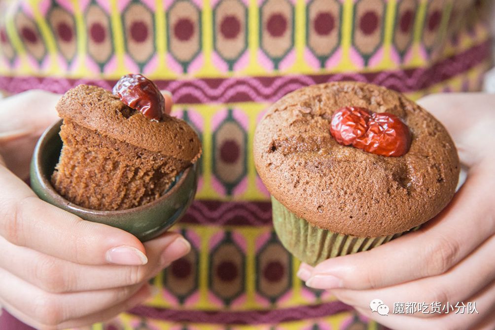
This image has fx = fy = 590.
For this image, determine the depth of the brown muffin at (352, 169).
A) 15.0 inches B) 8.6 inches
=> B
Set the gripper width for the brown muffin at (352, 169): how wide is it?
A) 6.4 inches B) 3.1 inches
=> B
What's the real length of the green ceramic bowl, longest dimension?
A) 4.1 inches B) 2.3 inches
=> B
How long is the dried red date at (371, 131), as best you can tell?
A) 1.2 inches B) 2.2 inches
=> A
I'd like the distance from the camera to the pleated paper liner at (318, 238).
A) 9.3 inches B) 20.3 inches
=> A
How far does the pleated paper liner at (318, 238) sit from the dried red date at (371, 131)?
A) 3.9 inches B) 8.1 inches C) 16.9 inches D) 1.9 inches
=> D
